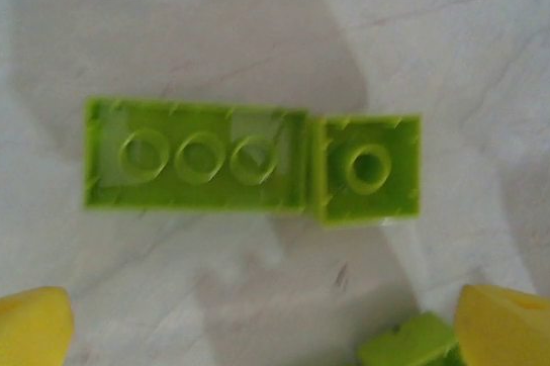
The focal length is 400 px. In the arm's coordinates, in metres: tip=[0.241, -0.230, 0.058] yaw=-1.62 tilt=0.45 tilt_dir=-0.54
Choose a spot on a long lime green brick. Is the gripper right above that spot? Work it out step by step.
Long lime green brick: pixel (156, 155)
Spot straight below the gripper: (234, 255)
Error right in the picture ≈ -0.024 m
Error up in the picture ≈ 0.035 m
Picture right, in the arm's axes = (cos(yaw), sin(yaw)) = (cos(-1.62), sin(-1.62)) = (-0.049, -0.999)
Picture up, in the arm's axes = (-sin(yaw), cos(yaw)) = (0.999, -0.049)
Move = error right × picture right + error up × picture up = -0.024 × (-0.049, -0.999) + 0.035 × (0.999, -0.049) = (0.036, 0.022) m
New position = tip + move = (0.241, -0.230) + (0.036, 0.022) = (0.277, -0.208) m
Distance to move = √(0.036² + 0.022²) = 0.042 m
Lined up (within 0.02 m)? 0.042 ≥ 0.02, so no
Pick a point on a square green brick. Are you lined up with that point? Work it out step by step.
Square green brick: pixel (364, 165)
Spot straight below the gripper: (234, 255)
Error right in the picture ≈ 0.036 m
Error up in the picture ≈ 0.032 m
Picture right, in the arm's axes = (cos(yaw), sin(yaw)) = (cos(-1.62), sin(-1.62)) = (-0.049, -0.999)
Picture up, in the arm's axes = (-sin(yaw), cos(yaw)) = (0.999, -0.049)
Move = error right × picture right + error up × picture up = 0.036 × (-0.049, -0.999) + 0.032 × (0.999, -0.049) = (0.030, -0.038) m
New position = tip + move = (0.241, -0.230) + (0.030, -0.038) = (0.271, -0.268) m
Distance to move = √(0.030² + (-0.038)²) = 0.048 m
Lined up (within 0.02 m)? 0.048 ≥ 0.02, so no
